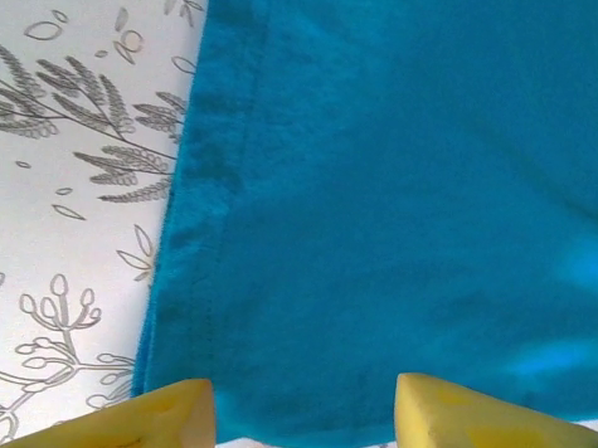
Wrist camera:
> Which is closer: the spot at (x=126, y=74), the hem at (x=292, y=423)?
spot at (x=126, y=74)
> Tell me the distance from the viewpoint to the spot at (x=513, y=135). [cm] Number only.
21.4
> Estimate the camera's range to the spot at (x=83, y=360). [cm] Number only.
14.6
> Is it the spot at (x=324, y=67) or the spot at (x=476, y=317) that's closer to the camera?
spot at (x=324, y=67)
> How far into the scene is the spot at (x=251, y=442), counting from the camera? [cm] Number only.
17.3
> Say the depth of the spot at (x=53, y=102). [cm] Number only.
13.7
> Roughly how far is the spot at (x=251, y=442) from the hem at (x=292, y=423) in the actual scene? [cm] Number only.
1.6
